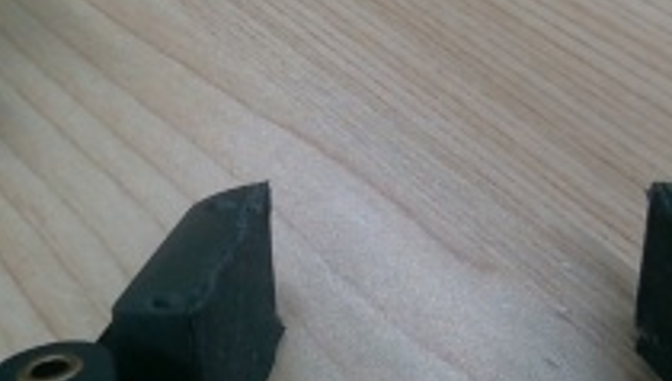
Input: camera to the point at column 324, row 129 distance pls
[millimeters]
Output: It's 126 millimeters away.
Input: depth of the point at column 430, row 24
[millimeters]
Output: Maybe 138 millimeters.
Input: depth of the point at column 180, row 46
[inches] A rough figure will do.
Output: The camera is 5 inches from the point at column 180, row 46.
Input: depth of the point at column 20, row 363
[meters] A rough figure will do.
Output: 0.07 meters or so.
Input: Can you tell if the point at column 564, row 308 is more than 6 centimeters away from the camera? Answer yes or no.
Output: Yes.
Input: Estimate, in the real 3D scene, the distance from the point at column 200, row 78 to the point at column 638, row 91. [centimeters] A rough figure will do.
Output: They're about 8 centimeters apart.
